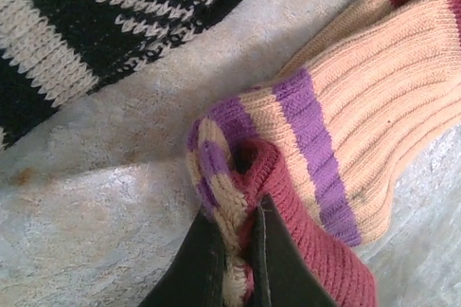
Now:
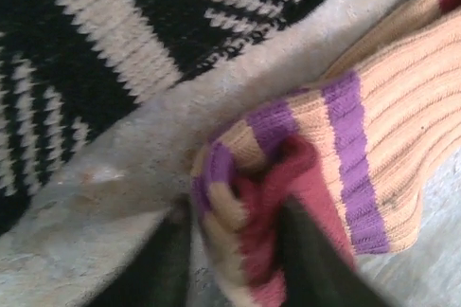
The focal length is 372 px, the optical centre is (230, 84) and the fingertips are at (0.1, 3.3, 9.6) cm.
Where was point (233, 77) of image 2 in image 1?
[167, 80]
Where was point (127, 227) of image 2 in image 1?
[71, 228]
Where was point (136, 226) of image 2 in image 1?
[81, 227]
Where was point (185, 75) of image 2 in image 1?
[102, 79]
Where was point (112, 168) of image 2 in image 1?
[49, 170]
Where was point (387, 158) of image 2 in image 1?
[355, 154]
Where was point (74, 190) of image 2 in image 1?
[11, 193]
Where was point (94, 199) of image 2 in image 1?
[33, 201]
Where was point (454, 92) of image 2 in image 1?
[419, 85]
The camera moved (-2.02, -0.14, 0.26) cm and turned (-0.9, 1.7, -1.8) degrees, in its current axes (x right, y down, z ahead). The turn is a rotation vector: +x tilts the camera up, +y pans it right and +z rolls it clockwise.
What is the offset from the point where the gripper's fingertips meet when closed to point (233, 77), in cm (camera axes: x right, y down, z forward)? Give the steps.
Match in image 1: (167, 80)
Lens distortion: small
Without the rotation = (167, 80) rotated by (0.9, -1.7, 1.8) degrees = (156, 72)
Parallax in x = 156 - 233 = -77 px
Pixels from centre = 156 - 230 = -74 px
Depth = (focal length * move right - pixels from centre * move ahead) / parallax = (372 * (-2.02) - (-74) * 0.26) / (-77) = (-751.44 - (-19.24)) / (-77) = -732.2 / (-77) = 9.5 cm
Right of the camera = (x - centre x) * depth / focal length = (233 - 230) * 9.5 / 372 = 0.1 cm
Down from the camera = (y - centre y) * depth / focal length = (77 - 84) * 9.5 / 372 = -0.2 cm
From the fingertips = (right, down, depth) - fingertips = (0.1, -0.2, 9.5) - (0.1, 3.3, 9.6) = (0.0, -3.5, -0.1) cm
Is that point where the fingertips would close? no
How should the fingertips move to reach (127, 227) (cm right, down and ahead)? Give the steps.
Match in image 1: (71, 228)
Lens distortion: small
Without the rotation = (71, 228) rotated by (0.9, -1.7, 1.8) degrees = (54, 218)
Parallax in x = 54 - 127 = -73 px
Pixels from centre = 54 - 230 = -176 px
Depth = (focal length * move right - pixels from centre * move ahead) / parallax = (372 * (-2.02) - (-176) * 0.26) / (-73) = (-751.44 - (-45.76)) / (-73) = -705.68 / (-73) = 9.7 cm
Right of the camera = (x - centre x) * depth / focal length = (127 - 230) * 9.7 / 372 = -2.7 cm
Down from the camera = (y - centre y) * depth / focal length = (227 - 84) * 9.7 / 372 = 3.7 cm
From the fingertips = (right, down, depth) - fingertips = (-2.7, 3.7, 9.7) - (0.1, 3.3, 9.6) = (-2.8, 0.4, 0.1) cm
Is that point where the fingertips would close? maybe
